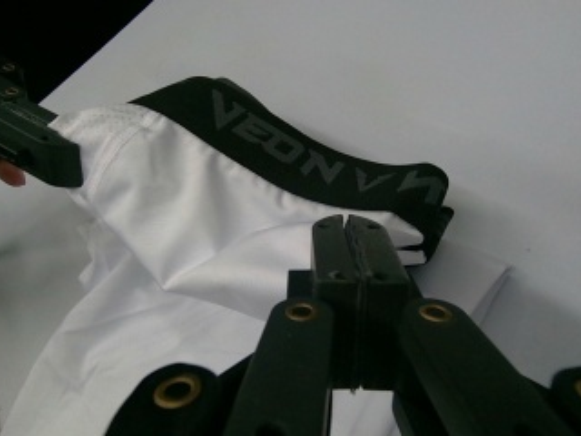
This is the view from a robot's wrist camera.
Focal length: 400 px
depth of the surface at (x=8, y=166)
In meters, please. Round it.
Roughly 0.22 meters.

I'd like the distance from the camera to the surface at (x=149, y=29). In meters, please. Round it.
0.52 meters from the camera.

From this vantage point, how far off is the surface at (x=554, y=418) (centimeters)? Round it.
Estimated at 5 centimeters.

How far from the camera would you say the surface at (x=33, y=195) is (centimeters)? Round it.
It's roughly 40 centimeters from the lens.

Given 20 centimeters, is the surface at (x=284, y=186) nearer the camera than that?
yes

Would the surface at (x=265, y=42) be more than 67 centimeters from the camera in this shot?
no

